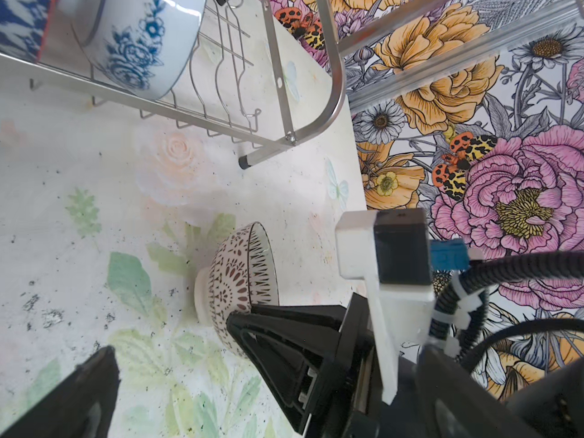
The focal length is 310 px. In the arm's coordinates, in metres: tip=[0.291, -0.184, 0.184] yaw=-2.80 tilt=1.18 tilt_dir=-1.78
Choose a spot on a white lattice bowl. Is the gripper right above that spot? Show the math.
White lattice bowl: at (239, 279)
Spot straight below the gripper: (44, 359)
Error right in the image ≈ 0.091 m
Error up in the image ≈ 0.049 m
Image right, in the arm's axes = (cos(yaw), sin(yaw)) = (cos(-2.80), sin(-2.80)) = (-0.942, -0.335)
Image up, in the arm's axes = (-sin(yaw), cos(yaw)) = (0.335, -0.942)
Move = error right * image right + error up * image up = 0.091 * (-0.942, -0.335) + 0.049 * (0.335, -0.942) = (-0.069, -0.077) m
New position = tip + move = (0.291, -0.184) + (-0.069, -0.077) = (0.222, -0.261) m
Distance to move = sqrt((-0.069)^2 + (-0.077)^2) = 0.103 m
Lined up (within 0.02 m)? 0.103 >= 0.02, so no
